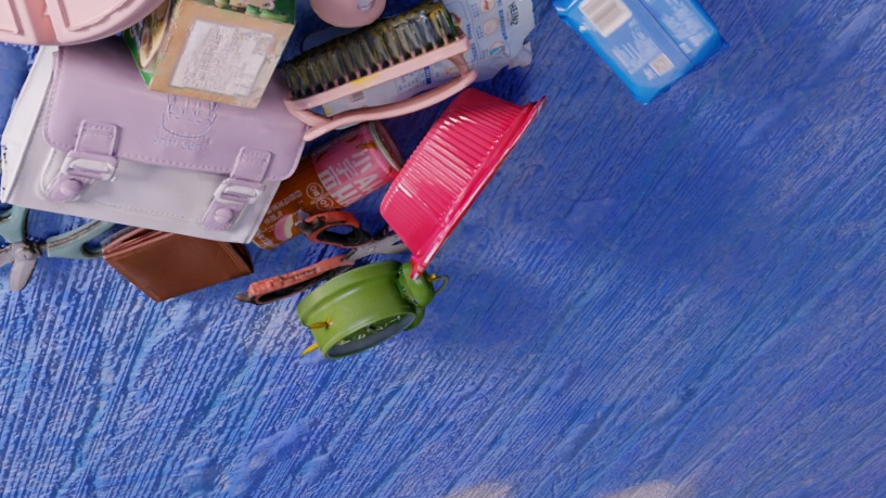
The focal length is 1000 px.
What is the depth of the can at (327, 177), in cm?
87.5
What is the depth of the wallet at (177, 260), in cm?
90.1
